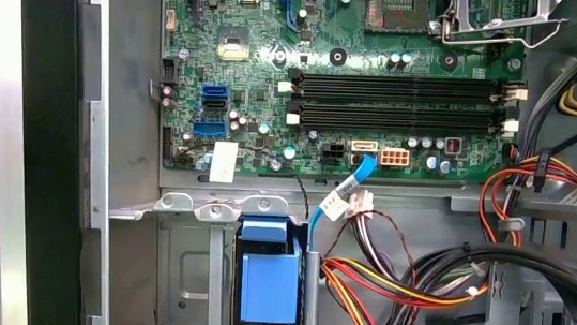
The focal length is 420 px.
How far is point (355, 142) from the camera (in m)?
0.28
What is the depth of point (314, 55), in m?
0.29
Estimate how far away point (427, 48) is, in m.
0.28
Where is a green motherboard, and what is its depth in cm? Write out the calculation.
Position in the image: (333, 20)
Edges: (162, 61), (520, 72)
Span in the image = sqrt((520 - 162)^2 + (72 - 61)^2) = 358 px
True span ≈ 24.0 cm
Depth = focal length * true span / span in the image = 420 * 24.0 / 358 = 28.2 cm
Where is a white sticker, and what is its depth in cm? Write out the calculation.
Position in the image: (222, 173)
Edges: (220, 182), (226, 141)
Span in the image = sqrt((226 - 220)^2 + (182 - 141)^2) = 41 px
True span ≈ 2.4 cm
Depth = focal length * true span / span in the image = 420 * 2.4 / 41 = 24.6 cm
